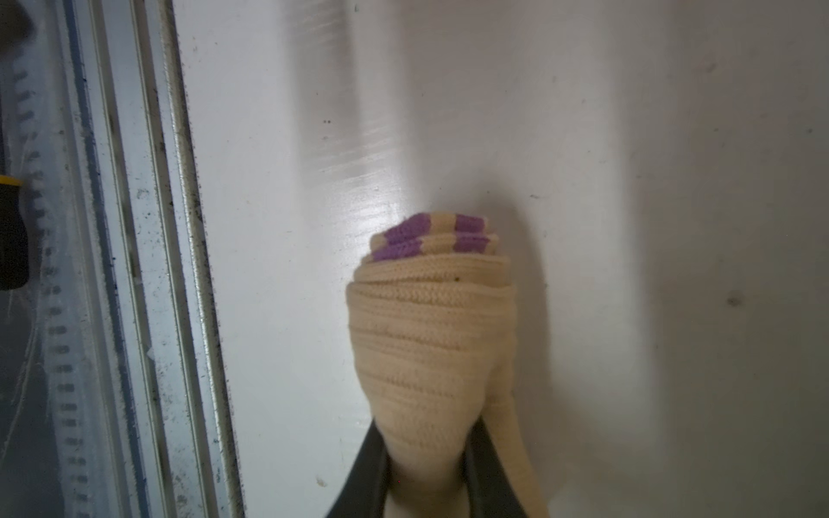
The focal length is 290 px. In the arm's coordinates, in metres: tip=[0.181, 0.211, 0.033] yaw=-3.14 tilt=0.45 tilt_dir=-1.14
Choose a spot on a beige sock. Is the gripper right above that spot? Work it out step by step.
Beige sock: pixel (431, 341)
Going straight down, the gripper lands at: (421, 418)
Error right in the picture ≈ 0.007 m
Error up in the picture ≈ 0.031 m
Picture right, in the arm's axes = (cos(yaw), sin(yaw)) = (cos(-3.14), sin(-3.14)) = (-1.000, -0.002)
Picture up, in the arm's axes = (-sin(yaw), cos(yaw)) = (0.002, -1.000)
Move = error right × picture right + error up × picture up = 0.007 × (-1.000, -0.002) + 0.031 × (0.002, -1.000) = (-0.007, -0.031) m
New position = tip + move = (0.181, 0.211) + (-0.007, -0.031) = (0.174, 0.180) m
Distance to move = √((-0.007)² + (-0.031)²) = 0.032 m
Lined up (within 0.02 m)? 0.032 ≥ 0.02, so no
